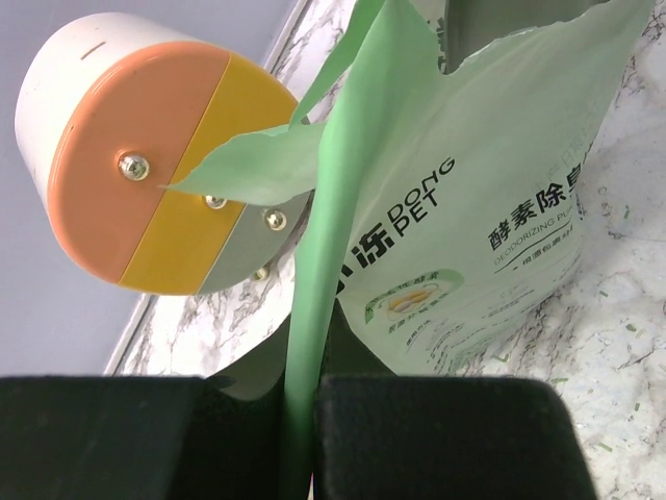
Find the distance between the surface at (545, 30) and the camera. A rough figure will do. 12 centimetres
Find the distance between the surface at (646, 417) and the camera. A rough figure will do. 27 centimetres
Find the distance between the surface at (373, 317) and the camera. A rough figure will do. 17 centimetres
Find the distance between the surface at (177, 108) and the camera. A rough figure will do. 31 centimetres
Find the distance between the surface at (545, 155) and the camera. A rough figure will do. 16 centimetres
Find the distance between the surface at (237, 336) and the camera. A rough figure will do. 51 centimetres
